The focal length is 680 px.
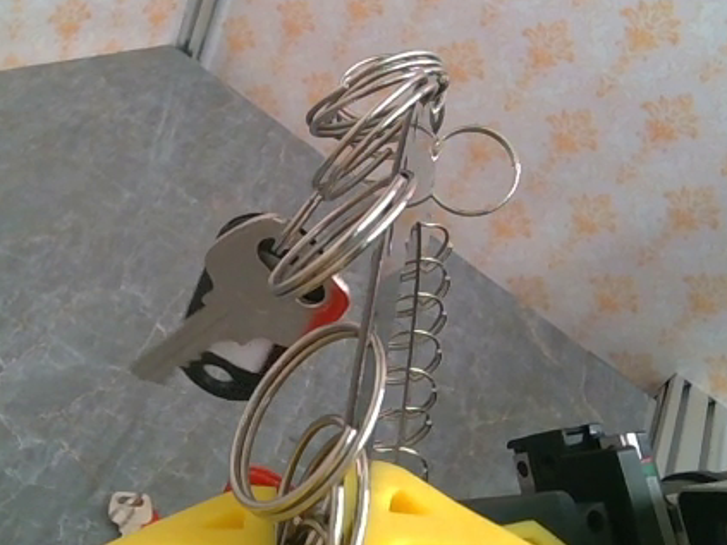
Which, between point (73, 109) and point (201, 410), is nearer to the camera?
point (201, 410)

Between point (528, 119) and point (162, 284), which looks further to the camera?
point (528, 119)

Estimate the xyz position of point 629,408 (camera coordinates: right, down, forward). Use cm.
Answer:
(26.2, 13.4, 69.4)

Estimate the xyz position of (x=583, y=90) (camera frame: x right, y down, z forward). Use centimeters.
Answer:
(22.6, -18.8, 71.7)

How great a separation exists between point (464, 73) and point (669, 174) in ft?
0.782

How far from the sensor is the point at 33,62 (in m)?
0.708

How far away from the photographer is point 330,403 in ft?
1.708

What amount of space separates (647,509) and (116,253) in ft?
1.458

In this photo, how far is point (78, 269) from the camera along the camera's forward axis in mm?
503

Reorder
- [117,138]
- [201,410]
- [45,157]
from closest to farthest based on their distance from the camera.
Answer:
[201,410], [45,157], [117,138]

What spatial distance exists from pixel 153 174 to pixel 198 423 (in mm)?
282

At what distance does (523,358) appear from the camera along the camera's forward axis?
67.7 cm

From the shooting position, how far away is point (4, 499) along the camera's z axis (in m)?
0.357

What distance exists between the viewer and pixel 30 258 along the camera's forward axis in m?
0.488

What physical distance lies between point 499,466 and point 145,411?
0.929ft

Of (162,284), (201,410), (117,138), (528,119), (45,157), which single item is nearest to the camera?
(201,410)

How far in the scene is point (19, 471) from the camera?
1.220 feet

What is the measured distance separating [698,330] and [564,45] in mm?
334

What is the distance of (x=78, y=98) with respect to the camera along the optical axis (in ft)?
2.200

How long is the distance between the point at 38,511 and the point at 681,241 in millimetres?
648

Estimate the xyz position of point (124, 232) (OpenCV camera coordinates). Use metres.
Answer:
(-0.202, -0.033, 0.555)

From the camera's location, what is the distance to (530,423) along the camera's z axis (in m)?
0.608

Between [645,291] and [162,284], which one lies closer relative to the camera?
[162,284]
